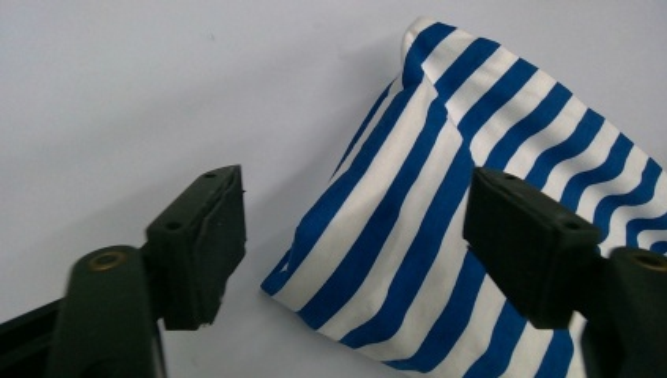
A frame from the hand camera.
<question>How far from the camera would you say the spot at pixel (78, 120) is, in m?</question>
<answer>0.135 m</answer>
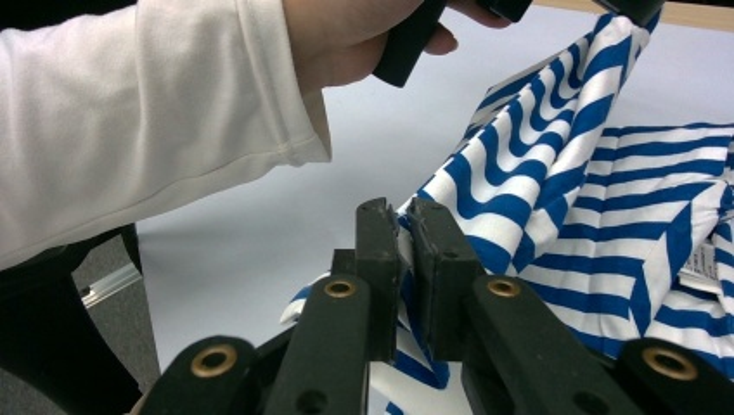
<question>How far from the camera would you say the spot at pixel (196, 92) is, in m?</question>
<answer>0.174 m</answer>
